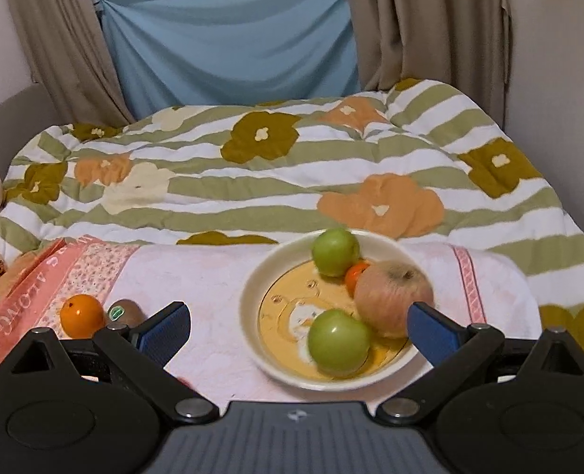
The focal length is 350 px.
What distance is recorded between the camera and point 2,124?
3.506 feet

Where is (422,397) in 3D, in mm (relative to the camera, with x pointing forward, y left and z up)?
(62, -26, -32)

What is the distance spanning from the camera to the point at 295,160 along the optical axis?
0.920m

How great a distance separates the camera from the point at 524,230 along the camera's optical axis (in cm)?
58.9

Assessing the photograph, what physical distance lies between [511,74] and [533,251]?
3.156ft

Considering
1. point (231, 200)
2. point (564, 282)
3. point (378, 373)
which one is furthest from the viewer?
point (231, 200)

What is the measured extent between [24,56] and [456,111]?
197.0cm

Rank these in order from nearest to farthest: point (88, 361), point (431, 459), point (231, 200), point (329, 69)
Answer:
point (431, 459)
point (88, 361)
point (231, 200)
point (329, 69)

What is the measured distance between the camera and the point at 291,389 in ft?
1.008

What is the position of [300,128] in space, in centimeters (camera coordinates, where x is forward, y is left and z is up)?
(97.7, -2.4, 30.9)

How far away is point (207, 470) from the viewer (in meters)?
0.043

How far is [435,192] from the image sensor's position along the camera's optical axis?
746mm

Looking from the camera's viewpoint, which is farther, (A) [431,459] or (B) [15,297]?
(B) [15,297]

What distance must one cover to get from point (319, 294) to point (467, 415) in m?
0.334

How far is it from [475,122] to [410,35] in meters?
0.395

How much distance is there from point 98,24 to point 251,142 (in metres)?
1.040

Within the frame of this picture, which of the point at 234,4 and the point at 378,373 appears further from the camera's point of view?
the point at 234,4

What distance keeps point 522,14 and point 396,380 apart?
131.5cm

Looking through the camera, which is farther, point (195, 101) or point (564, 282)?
point (195, 101)

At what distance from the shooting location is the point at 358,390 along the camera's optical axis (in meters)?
0.295

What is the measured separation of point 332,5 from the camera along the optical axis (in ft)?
4.062

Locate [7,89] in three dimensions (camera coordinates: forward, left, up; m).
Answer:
(1.147, 1.361, 0.682)

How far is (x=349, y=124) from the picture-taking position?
1.073m
